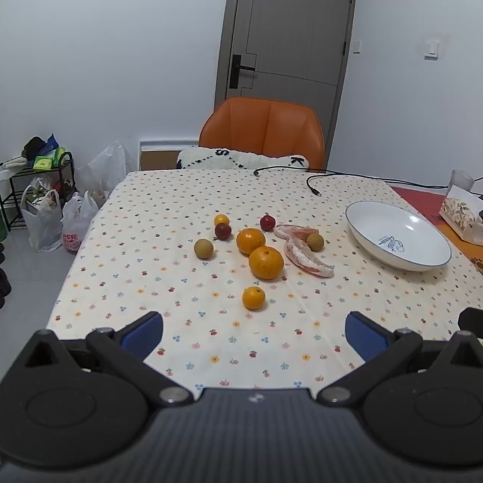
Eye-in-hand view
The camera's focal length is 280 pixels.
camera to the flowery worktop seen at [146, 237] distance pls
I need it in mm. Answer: 392mm.
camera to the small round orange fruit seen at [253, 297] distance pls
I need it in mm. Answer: 296mm.
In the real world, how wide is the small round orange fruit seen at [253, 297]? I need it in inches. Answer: 1.0in.
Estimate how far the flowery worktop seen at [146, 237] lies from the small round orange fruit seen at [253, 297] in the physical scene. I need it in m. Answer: 0.199m.
